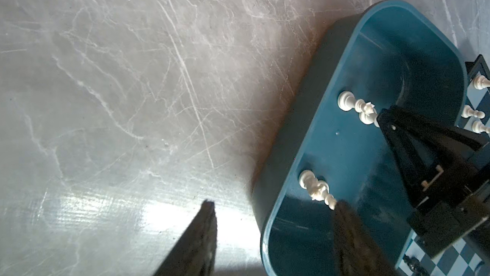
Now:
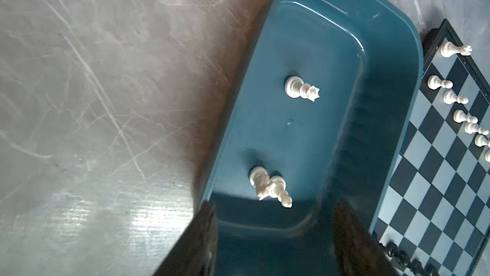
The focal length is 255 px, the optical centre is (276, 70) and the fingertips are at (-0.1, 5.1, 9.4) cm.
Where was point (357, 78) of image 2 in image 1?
[398, 99]
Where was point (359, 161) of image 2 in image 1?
[397, 176]
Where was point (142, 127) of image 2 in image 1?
[217, 121]
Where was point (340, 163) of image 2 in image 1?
[378, 176]
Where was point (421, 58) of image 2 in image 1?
[465, 89]
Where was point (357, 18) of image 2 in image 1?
[410, 47]
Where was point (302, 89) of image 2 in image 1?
[358, 104]
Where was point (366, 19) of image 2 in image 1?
[419, 48]
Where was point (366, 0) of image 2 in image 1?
[427, 33]
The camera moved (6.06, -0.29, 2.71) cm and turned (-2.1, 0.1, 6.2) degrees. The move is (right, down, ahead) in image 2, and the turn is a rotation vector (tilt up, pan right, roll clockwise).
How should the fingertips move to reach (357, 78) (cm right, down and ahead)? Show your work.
In image 1: (398, 99)
Lens distortion: small
Corrected for the turn = (398, 99) rotated by (2.1, -0.1, -6.2) degrees = (399, 76)
Disparity in x = 399 - 357 = 42 px
Pixels from centre = 399 - 276 = 123 px
Depth = (focal length * move right - pixels from centre * move ahead) / disparity = (255 * 6.06 - 123 * 2.71) / 42 = (1545.3 - 333.33) / 42 = 1211.97 / 42 = 28.9 cm
Right of the camera = (x - centre x) * depth / focal length = (357 - 276) * 28.9 / 255 = 9.2 cm
Down from the camera = (y - centre y) * depth / focal length = (78 - 70) * 28.9 / 255 = 0.9 cm
Offset = (right, down, depth) - fingertips = (9.2, 0.9, 28.9) - (-0.1, 5.1, 9.4) = (9.3, -4.2, 19.5) cm
Between the fingers? no
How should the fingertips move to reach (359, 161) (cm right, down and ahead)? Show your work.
In image 1: (397, 176)
Lens distortion: small
Corrected for the turn = (397, 176) rotated by (2.1, -0.1, -6.2) degrees = (405, 152)
Disparity in x = 405 - 359 = 46 px
Pixels from centre = 405 - 276 = 129 px
Depth = (focal length * move right - pixels from centre * move ahead) / disparity = (255 * 6.06 - 129 * 2.71) / 46 = (1545.3 - 349.59) / 46 = 1195.71 / 46 = 26.0 cm
Right of the camera: about 8.5 cm
Down from the camera: about 8.7 cm
Offset = (right, down, depth) - fingertips = (8.5, 8.7, 26.0) - (-0.1, 5.1, 9.4) = (8.6, 3.6, 16.6) cm
Between the fingers? no
